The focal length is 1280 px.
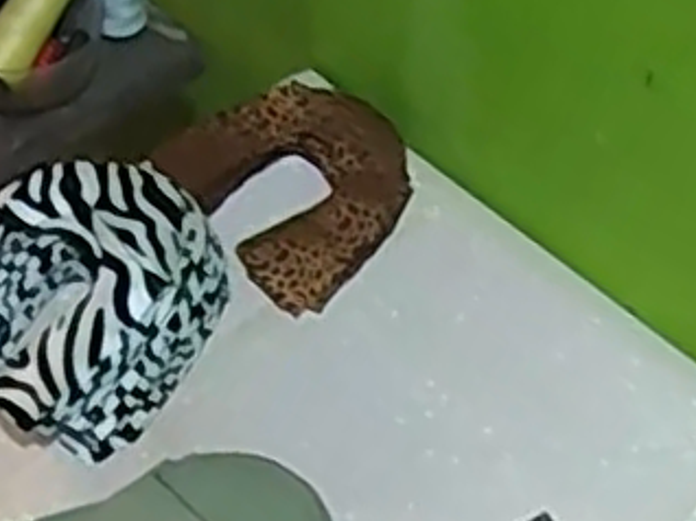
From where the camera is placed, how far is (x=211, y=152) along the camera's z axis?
0.881 metres

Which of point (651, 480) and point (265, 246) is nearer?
point (651, 480)

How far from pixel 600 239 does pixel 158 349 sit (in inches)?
11.44

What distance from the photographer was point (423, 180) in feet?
2.920

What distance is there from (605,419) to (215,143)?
31.8cm

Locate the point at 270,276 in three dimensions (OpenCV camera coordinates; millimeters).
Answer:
(-51, 11, 839)

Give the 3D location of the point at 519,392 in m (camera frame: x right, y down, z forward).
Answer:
(0.105, 0.081, 0.800)

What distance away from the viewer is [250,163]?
2.910 feet

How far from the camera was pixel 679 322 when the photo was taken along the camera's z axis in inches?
32.19

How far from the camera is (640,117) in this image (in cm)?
75.6

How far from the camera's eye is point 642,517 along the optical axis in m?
0.745

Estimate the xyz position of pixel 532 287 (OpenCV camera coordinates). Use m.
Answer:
(0.120, 0.018, 0.851)

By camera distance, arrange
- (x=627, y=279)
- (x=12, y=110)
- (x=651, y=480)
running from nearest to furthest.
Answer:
(x=651, y=480) → (x=627, y=279) → (x=12, y=110)

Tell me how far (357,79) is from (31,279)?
0.282 metres

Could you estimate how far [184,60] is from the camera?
100.6cm

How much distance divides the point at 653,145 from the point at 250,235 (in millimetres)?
265

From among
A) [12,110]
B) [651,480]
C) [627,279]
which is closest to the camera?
[651,480]

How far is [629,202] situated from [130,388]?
1.059ft

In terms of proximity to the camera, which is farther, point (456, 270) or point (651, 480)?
point (456, 270)

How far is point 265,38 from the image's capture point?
981mm

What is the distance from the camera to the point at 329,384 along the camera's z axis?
31.47 inches

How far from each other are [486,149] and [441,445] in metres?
0.216
